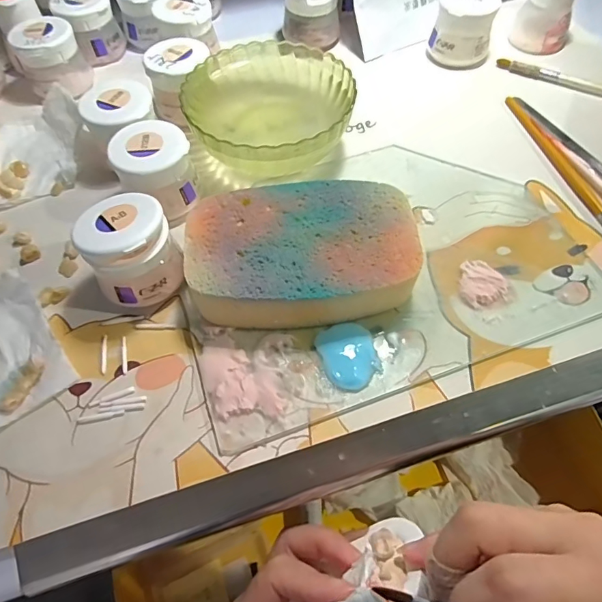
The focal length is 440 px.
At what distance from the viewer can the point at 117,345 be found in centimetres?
26.4

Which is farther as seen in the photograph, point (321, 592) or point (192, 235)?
point (192, 235)

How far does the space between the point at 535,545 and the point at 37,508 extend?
22.6 centimetres

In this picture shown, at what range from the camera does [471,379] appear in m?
0.250

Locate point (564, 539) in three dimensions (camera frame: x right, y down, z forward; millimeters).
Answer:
(98, 88, 163)

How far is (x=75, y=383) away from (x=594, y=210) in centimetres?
36.1

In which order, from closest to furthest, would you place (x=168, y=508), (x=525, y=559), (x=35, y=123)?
1. (x=525, y=559)
2. (x=168, y=508)
3. (x=35, y=123)

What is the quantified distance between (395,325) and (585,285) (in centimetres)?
12.6

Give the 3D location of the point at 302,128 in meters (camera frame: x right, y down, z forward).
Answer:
(0.001, -0.132, 0.339)

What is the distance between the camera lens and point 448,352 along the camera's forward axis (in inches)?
10.11

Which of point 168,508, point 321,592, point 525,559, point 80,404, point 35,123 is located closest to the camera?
point 525,559

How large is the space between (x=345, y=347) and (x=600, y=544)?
0.461ft

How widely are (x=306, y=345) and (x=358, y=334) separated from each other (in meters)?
0.031

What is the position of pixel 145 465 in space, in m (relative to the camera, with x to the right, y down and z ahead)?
(-0.080, 0.085, 0.228)

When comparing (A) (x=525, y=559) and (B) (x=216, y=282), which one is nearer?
(A) (x=525, y=559)

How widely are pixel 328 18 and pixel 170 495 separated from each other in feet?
1.368

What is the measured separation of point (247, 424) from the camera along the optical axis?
23.6 cm

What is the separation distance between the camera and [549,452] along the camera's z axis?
408 millimetres

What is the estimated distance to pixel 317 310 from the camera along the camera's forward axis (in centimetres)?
25.7

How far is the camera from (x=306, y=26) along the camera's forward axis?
1.333ft

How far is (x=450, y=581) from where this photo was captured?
174mm

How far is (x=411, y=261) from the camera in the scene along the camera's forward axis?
0.249 metres

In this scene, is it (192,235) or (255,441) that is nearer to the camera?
(255,441)
